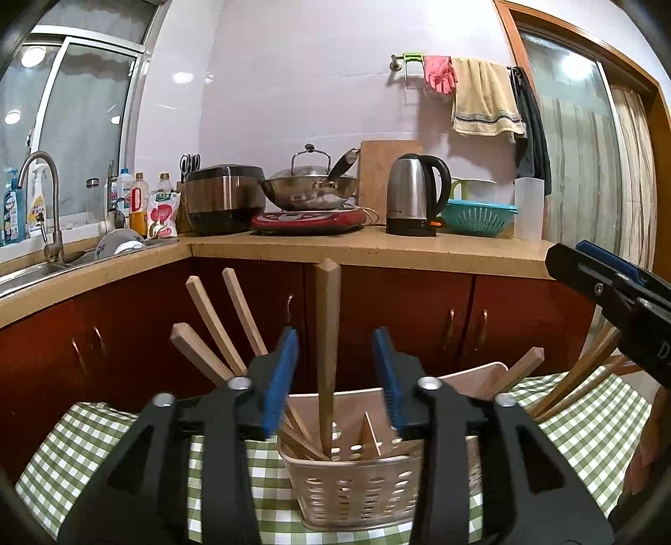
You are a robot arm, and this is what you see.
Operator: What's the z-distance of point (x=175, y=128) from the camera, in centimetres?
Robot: 104.7 centimetres
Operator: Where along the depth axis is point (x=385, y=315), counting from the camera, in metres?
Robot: 0.540 metres
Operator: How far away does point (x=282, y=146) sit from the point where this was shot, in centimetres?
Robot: 110.4 centimetres
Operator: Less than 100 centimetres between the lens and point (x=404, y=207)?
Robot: yes
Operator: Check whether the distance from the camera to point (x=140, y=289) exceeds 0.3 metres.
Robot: yes
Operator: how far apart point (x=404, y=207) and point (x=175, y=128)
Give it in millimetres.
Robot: 1271 millimetres
